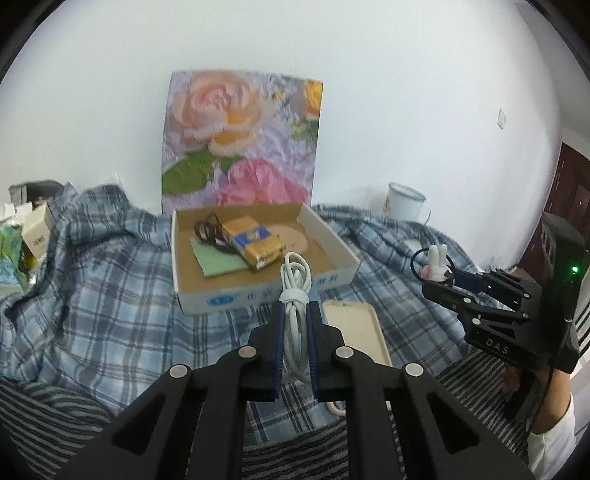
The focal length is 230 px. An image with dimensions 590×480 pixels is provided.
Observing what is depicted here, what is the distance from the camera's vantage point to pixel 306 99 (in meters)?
0.378

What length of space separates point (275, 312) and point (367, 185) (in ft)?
1.829

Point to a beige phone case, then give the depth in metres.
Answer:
(354,332), 0.237 metres

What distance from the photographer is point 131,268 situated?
256 mm

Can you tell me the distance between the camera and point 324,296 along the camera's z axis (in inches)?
11.76

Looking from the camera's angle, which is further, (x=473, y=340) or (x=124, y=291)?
(x=124, y=291)

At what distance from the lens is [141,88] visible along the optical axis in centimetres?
28.0

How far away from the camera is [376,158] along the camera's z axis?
54.4cm

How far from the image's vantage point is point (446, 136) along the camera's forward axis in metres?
0.565

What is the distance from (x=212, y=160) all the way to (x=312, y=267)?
0.858 ft

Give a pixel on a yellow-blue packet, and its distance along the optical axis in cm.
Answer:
[250, 240], 31.0 cm

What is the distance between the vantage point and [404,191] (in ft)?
1.788

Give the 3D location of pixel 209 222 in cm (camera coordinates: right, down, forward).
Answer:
(-13.2, -4.1, 33.6)

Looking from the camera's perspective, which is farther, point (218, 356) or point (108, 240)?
point (108, 240)

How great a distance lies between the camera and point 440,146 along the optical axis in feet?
1.903

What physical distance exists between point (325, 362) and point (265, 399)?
0.085ft

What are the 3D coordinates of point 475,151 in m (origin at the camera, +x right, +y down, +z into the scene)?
(0.744, -0.397, 0.641)

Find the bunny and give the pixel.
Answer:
(436, 264)

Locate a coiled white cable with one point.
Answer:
[295,281]

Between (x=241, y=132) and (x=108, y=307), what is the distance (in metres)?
0.358

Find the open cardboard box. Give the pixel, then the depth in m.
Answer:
(221, 298), 0.231 m

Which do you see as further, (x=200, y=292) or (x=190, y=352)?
(x=200, y=292)
